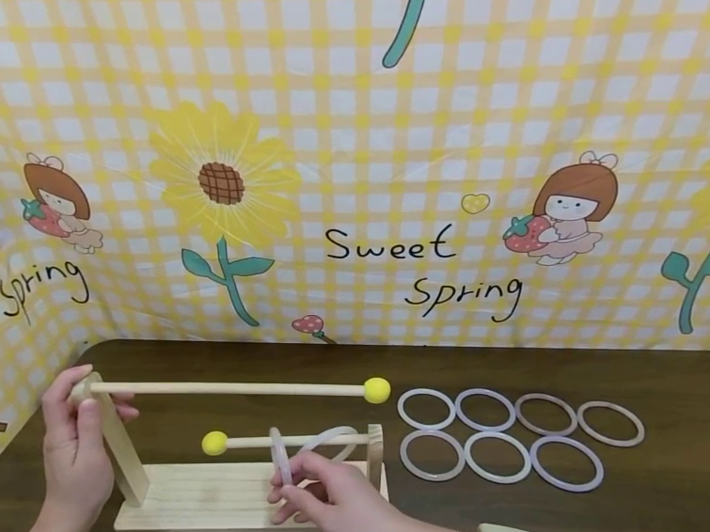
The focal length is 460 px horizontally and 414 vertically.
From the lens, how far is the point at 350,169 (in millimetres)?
505

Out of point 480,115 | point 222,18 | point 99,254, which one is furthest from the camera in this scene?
point 99,254

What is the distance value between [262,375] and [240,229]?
22.5cm

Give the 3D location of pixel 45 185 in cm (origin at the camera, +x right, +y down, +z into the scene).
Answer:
(-38.0, -11.0, 55.0)

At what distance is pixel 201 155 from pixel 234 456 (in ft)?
1.295

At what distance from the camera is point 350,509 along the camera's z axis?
34.2cm

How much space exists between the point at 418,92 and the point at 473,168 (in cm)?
11.0

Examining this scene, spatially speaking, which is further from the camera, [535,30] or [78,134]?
[78,134]

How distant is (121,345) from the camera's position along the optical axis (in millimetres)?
744

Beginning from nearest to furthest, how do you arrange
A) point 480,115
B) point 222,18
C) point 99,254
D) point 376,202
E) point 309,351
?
point 222,18
point 480,115
point 376,202
point 99,254
point 309,351

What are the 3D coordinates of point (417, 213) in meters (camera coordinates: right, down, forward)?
(0.072, -0.067, 0.547)

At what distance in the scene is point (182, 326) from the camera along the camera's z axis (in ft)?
2.261

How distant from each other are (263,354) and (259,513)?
29.2cm

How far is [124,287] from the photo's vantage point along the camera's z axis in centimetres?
64.8

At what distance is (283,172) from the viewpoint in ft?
1.687

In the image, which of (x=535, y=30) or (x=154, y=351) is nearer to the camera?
(x=535, y=30)

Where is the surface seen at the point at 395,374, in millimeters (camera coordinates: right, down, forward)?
(57, 172, 648)

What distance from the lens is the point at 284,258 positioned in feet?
1.939

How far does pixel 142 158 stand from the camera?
54.0 cm

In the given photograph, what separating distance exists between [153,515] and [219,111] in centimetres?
46.7

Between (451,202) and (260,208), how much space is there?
0.732 feet

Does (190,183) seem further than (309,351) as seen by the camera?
No

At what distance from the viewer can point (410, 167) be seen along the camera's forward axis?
0.510 metres
